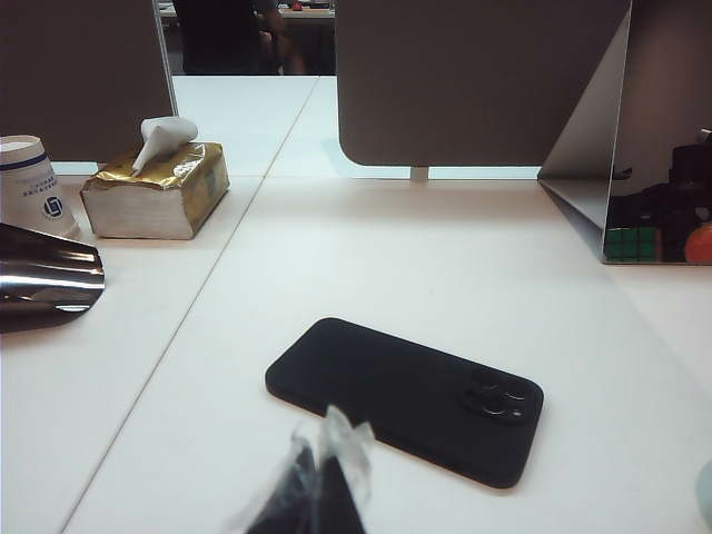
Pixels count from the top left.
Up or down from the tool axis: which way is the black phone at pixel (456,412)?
down
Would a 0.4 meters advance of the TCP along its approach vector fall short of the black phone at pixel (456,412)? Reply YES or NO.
NO
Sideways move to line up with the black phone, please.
right 0.060 meters
